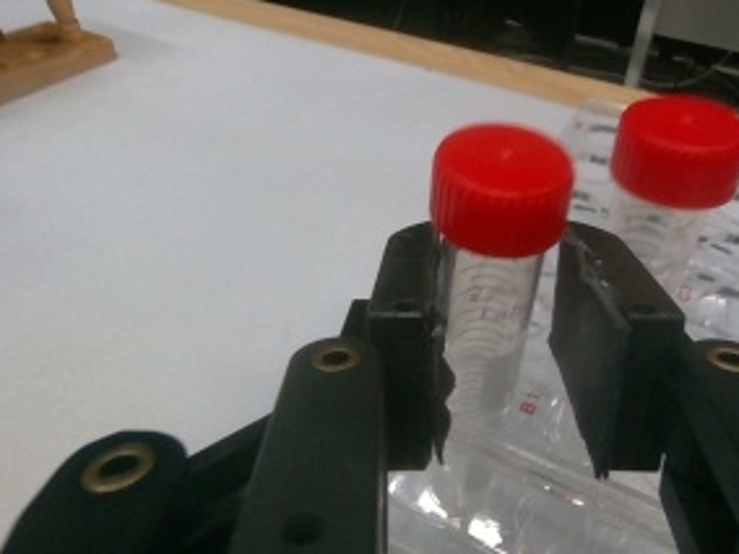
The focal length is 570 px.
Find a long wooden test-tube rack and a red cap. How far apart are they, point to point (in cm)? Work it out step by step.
Long wooden test-tube rack: pixel (40, 53), depth ≈ 37.3 cm
Red cap: pixel (503, 172), depth ≈ 7.0 cm
Gap across the image ≈ 29.9 cm
Depth gap = 37.3 - 7.0 = 30.3 cm
Straight-line distance = sqrt(gap across the image^2 + depth gap^2) = sqrt(29.9^2 + 30.3^2) = 42.6 cm
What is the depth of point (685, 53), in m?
1.949
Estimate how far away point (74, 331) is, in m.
0.213
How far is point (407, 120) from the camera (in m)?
0.349
